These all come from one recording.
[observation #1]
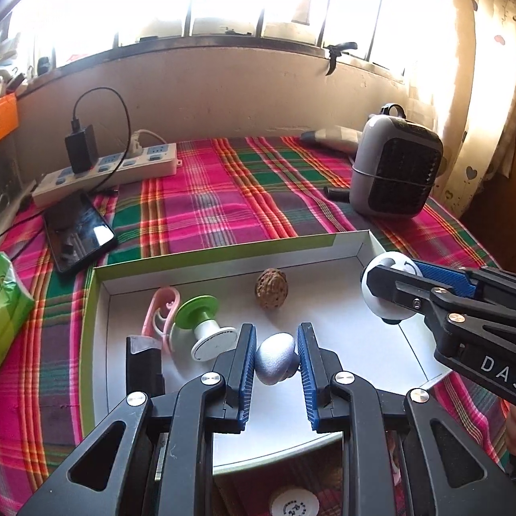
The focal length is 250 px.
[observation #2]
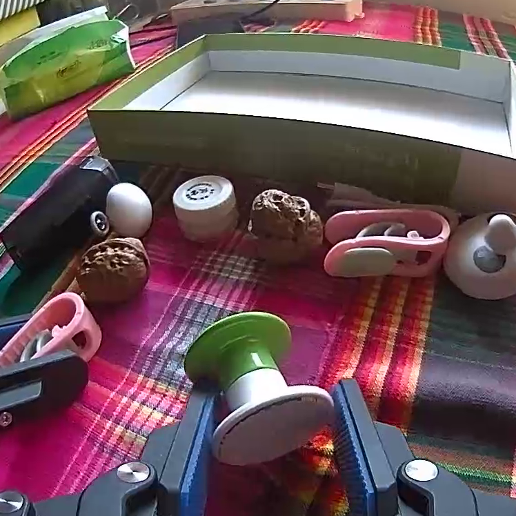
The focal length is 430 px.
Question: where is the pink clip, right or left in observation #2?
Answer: Right.

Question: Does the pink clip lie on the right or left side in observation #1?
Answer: Left.

